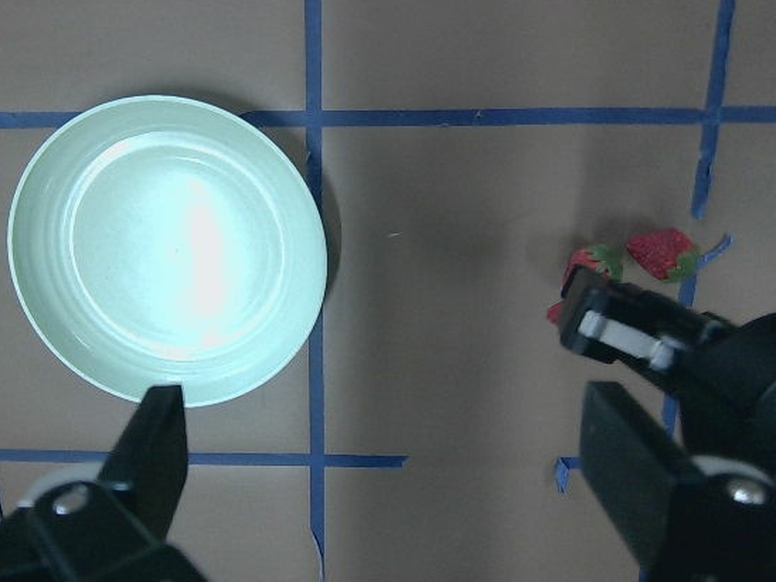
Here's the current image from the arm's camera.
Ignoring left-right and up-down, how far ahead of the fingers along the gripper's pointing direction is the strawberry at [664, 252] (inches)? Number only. 9.2
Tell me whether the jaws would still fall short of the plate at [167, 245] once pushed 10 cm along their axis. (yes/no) yes
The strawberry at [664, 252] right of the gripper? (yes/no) yes
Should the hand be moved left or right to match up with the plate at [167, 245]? left
